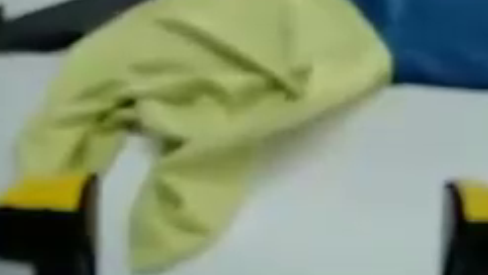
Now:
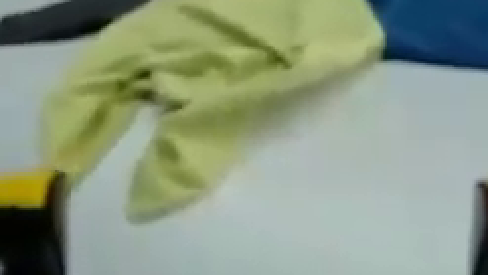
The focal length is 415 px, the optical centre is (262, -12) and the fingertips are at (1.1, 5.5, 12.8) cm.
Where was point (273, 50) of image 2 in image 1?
[272, 75]
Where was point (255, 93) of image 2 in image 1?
[262, 129]
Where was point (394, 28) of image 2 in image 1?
[400, 49]
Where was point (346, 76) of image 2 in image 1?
[357, 104]
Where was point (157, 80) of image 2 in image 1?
[142, 109]
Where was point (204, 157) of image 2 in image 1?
[208, 201]
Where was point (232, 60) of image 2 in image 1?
[226, 86]
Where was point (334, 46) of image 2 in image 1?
[341, 71]
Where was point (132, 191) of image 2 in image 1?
[130, 241]
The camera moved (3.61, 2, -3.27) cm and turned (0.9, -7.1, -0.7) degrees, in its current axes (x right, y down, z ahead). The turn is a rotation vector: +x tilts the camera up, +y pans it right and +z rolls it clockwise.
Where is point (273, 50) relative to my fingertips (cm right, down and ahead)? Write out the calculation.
In image 1: (272, 75)
Lens distortion: small
Without the rotation = (272, 75) rotated by (-0.9, 7.1, 0.7) degrees = (323, 83)
Disparity in x = 323 - 273 = 50 px
Pixels from centre = 323 - 262 = 61 px
Depth = (focal length · move right - pixels from centre · move ahead) / disparity = (415 · 3.61 - 61 · (-3.27)) / 50 = (1498.15 - (-199.47)) / 50 = 1697.62 / 50 = 34.0 cm
Right of the camera = (x - centre x) · depth / focal length = (273 - 262) · 34.0 / 415 = 0.9 cm
Down from the camera = (y - centre y) · depth / focal length = (50 - (-12)) · 34.0 / 415 = 5.1 cm
Offset = (right, down, depth) - fingertips = (0.9, 5.1, 34.0) - (1.1, 5.5, 12.8) = (-0.2, -0.4, 21.2) cm
Between the fingers? no
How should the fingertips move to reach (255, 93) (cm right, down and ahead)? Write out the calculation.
In image 1: (262, 129)
Lens distortion: small
Without the rotation = (262, 129) rotated by (-0.9, 7.1, 0.7) degrees = (312, 138)
Disparity in x = 312 - 255 = 57 px
Pixels from centre = 312 - 262 = 50 px
Depth = (focal length · move right - pixels from centre · move ahead) / disparity = (415 · 3.61 - 50 · (-3.27)) / 57 = (1498.15 - (-163.5)) / 57 = 1661.65 / 57 = 29.2 cm
Right of the camera = (x - centre x) · depth / focal length = (255 - 262) · 29.2 / 415 = -0.5 cm
Down from the camera = (y - centre y) · depth / focal length = (93 - (-12)) · 29.2 / 415 = 7.4 cm
Offset = (right, down, depth) - fingertips = (-0.5, 7.4, 29.2) - (1.1, 5.5, 12.8) = (-1.6, 1.9, 16.4) cm
Between the fingers? no
